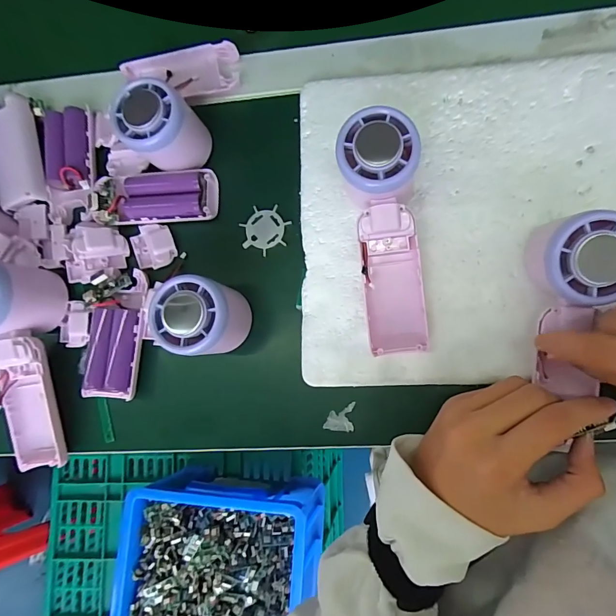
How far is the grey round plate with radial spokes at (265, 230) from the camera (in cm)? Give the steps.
Opposite edges: (239, 224), (290, 224)
Physical size ≈ 4.3 cm
Size in pixels = 290 − 239 = 51 px
Focal length ≈ 380 px
Depth = focal length × physical size ÷ size in pixels = 380 × 4.3 ÷ 51 = 32.0 cm
